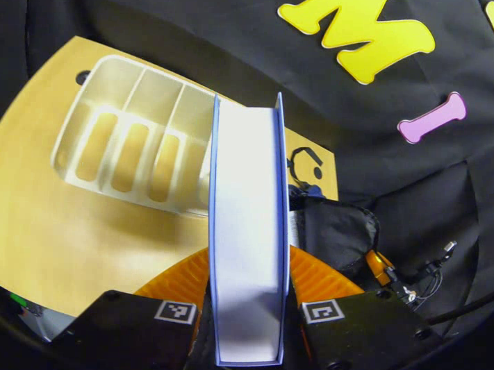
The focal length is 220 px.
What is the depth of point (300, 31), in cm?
41.3
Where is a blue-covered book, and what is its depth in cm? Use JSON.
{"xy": [248, 207], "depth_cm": 10.8}
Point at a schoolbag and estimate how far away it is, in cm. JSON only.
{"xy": [337, 224], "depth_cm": 51.8}
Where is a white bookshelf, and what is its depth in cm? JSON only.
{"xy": [135, 134], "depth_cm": 44.9}
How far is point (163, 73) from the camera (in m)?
0.34
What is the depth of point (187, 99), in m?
0.40
